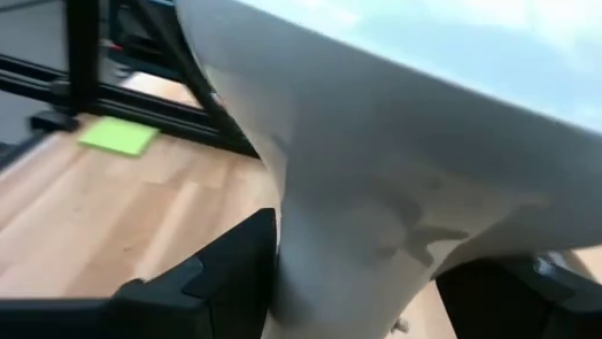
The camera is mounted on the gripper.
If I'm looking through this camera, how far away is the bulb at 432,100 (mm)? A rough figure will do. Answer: 53mm
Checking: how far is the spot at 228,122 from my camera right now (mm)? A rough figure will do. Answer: 547mm
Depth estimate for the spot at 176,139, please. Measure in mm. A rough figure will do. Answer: 554mm
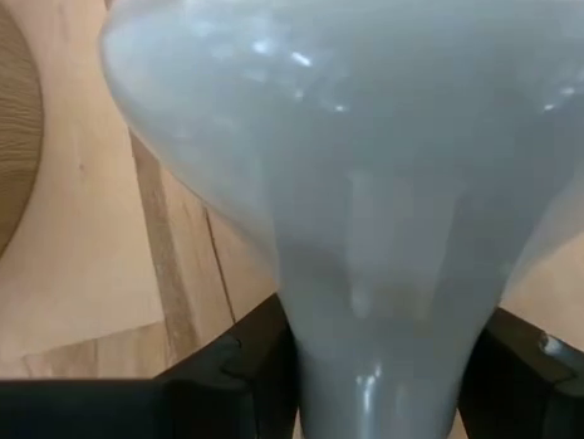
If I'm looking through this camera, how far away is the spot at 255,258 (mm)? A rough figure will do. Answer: 117mm
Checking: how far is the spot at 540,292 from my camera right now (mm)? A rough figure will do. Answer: 106mm
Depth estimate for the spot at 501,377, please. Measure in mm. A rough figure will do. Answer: 67mm
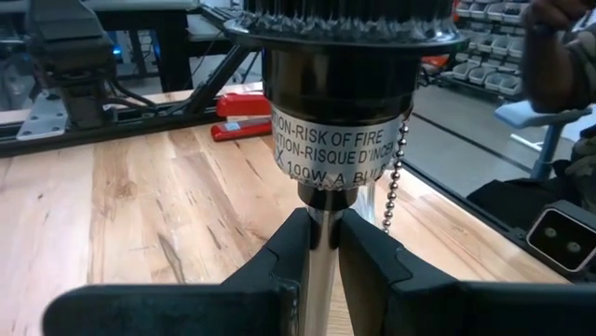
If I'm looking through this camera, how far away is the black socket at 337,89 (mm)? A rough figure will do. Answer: 68mm
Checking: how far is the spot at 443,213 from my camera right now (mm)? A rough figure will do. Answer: 307mm
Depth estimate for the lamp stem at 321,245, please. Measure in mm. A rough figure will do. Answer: 96mm
